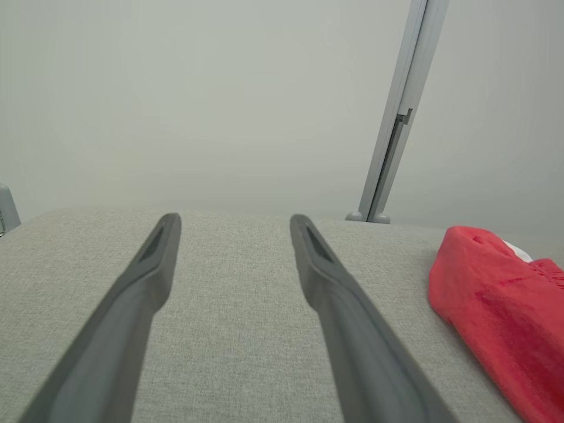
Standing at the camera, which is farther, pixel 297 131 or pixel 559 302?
pixel 297 131

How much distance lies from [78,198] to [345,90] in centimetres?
72.9

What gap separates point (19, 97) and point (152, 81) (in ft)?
1.110

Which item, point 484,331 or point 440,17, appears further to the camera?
point 440,17

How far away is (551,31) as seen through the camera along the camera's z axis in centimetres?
59.8

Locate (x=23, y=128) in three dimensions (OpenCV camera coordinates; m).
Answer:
(-0.643, -0.208, 0.616)

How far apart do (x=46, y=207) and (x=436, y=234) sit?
0.925 meters

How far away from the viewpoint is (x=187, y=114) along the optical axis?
2.068 ft

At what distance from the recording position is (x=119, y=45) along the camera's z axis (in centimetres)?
55.5

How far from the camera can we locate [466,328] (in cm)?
25.7

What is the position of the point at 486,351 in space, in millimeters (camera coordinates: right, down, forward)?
(157, 108, 238)

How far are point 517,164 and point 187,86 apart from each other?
2.588 ft

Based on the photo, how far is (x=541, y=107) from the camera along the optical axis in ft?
2.191

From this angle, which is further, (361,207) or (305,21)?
(361,207)

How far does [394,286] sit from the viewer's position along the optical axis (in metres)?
0.322

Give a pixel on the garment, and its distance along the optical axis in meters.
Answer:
(516, 318), 0.233 meters

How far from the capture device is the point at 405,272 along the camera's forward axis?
34.9cm

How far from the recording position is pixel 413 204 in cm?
76.7
